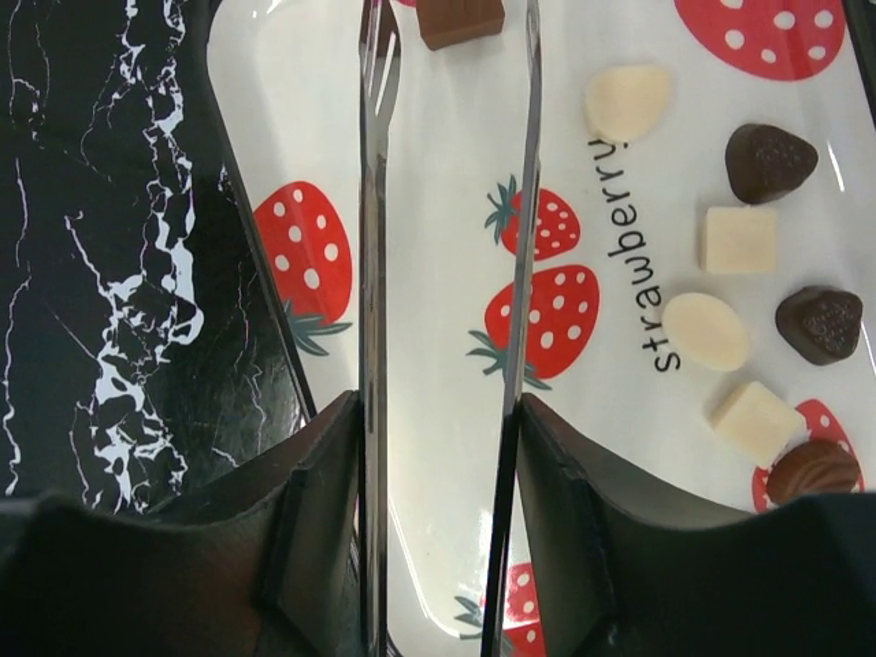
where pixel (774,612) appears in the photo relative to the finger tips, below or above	Below.
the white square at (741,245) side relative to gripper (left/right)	Right.
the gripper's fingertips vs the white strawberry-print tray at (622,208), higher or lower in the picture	Lower.
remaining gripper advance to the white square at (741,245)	0.08 meters.
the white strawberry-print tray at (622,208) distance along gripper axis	0.11 meters.
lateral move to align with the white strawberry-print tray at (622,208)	Right 0.08 meters.
